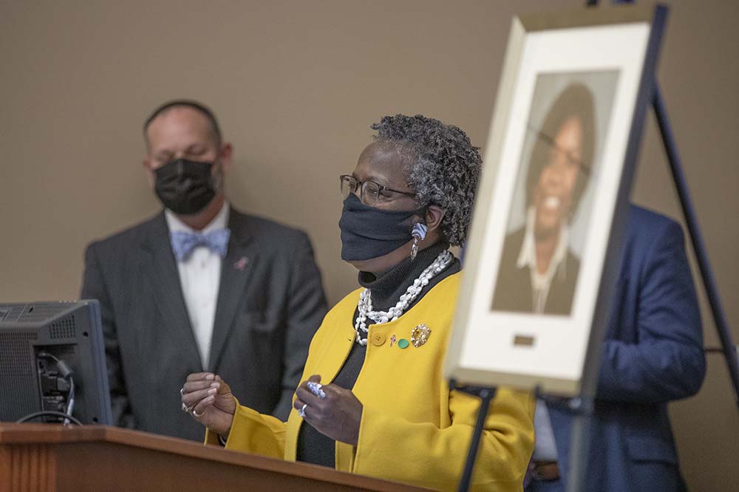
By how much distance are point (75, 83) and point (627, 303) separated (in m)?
4.31

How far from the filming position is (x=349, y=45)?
9344mm

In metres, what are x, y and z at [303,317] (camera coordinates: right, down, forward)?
(-0.25, 0.26, 8.24)

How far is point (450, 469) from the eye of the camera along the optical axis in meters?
4.11

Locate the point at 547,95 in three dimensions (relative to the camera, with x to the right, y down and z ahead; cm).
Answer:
(25, -21, 309)

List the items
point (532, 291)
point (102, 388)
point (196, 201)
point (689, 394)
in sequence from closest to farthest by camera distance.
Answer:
point (532, 291) < point (102, 388) < point (689, 394) < point (196, 201)

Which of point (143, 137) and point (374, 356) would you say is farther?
point (143, 137)

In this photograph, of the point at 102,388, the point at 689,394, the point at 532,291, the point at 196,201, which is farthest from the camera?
the point at 196,201

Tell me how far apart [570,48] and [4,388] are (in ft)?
6.26

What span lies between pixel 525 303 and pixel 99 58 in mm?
6743

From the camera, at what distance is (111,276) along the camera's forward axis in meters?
8.48

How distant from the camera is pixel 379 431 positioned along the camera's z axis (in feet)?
13.4

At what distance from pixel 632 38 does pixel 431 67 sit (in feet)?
20.4

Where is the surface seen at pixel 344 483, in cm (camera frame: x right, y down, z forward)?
(-4, 40, 370)

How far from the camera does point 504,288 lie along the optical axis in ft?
9.93

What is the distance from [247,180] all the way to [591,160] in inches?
256

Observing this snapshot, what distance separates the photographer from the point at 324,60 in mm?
9359

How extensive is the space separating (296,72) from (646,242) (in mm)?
3751

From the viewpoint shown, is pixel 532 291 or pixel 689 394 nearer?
pixel 532 291

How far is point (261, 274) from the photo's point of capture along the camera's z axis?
27.3 feet

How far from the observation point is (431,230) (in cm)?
489

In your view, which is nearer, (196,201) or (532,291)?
(532,291)

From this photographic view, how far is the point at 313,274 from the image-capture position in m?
8.40
